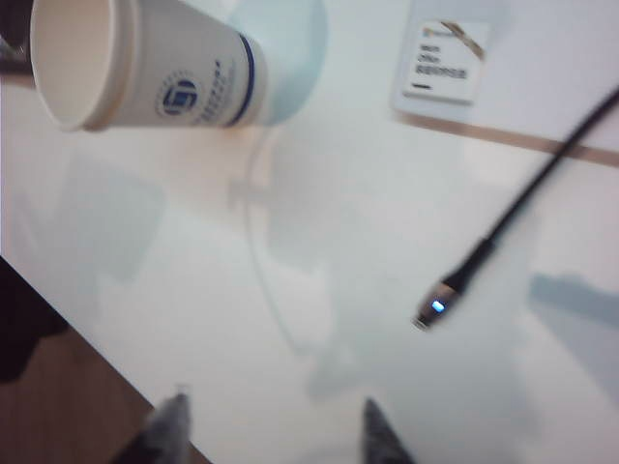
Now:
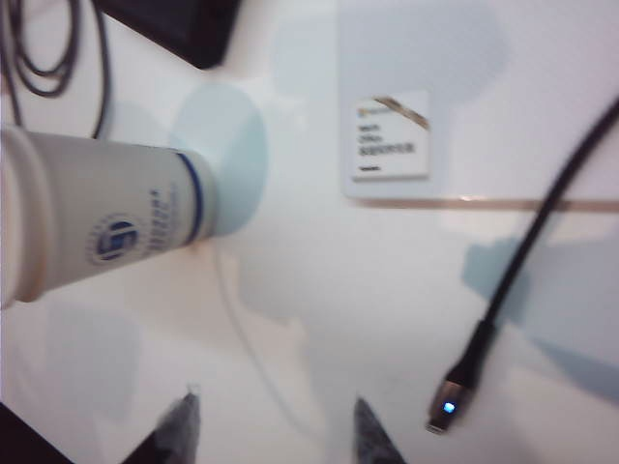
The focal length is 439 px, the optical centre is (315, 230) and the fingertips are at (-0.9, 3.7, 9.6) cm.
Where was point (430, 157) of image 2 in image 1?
[479, 86]
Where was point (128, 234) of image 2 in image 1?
[190, 95]
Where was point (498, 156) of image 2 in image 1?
[537, 97]
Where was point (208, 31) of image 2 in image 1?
out of view
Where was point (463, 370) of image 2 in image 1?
[457, 277]
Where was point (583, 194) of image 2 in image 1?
[600, 143]
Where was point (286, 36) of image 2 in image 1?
out of view
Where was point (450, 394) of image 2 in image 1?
[441, 295]
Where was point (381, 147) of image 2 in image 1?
[437, 68]
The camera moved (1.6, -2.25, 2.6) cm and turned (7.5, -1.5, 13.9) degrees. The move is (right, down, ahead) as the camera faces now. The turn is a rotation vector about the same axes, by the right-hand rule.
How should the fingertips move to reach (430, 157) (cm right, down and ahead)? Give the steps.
Match in image 1: (479, 86)
Lens distortion: small
With the camera's turn undone = (479, 86) rotated by (-7.5, 1.5, -13.9) degrees = (454, 111)
Disparity in y = 111 - 157 = -46 px
Pixels from centre = 111 - 230 = -119 px
Depth = (focal length * move down - pixels from centre * move ahead) / disparity = (439 * (-2.25) - (-119) * 2.6) / (-46) = (-987.75 - (-309.4)) / (-46) = -678.35 / (-46) = 14.7 cm
Right of the camera = (x - centre x) * depth / focal length = (430 - 315) * 14.7 / 439 = 3.9 cm
Down from the camera = (y - centre y) * depth / focal length = (157 - 230) * 14.7 / 439 = -2.4 cm
Offset = (right, down, depth) - fingertips = (3.9, -2.4, 14.7) - (-0.9, 3.7, 9.6) = (4.8, -6.1, 5.1) cm
Is that point where the fingertips would close? no
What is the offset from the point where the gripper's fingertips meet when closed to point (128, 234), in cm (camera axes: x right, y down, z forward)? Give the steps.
Match in image 1: (190, 95)
Lens distortion: small
With the camera's turn undone = (190, 95) rotated by (-7.5, 1.5, -13.9) degrees = (184, 187)
Disparity in x = 184 - 128 = 56 px
Pixels from centre = 184 - 315 = -131 px
Depth = (focal length * move right - pixels from centre * move ahead) / disparity = (439 * 1.6 - (-131) * 2.6) / 56 = (702.4 - (-340.6)) / 56 = 1043 / 56 = 18.6 cm
Right of the camera = (x - centre x) * depth / focal length = (128 - 315) * 18.6 / 439 = -7.9 cm
Down from the camera = (y - centre y) * depth / focal length = (234 - 230) * 18.6 / 439 = 0.2 cm
Offset = (right, down, depth) - fingertips = (-7.9, 0.2, 18.6) - (-0.9, 3.7, 9.6) = (-7.0, -3.5, 9.0) cm
Is that point where the fingertips would close? no
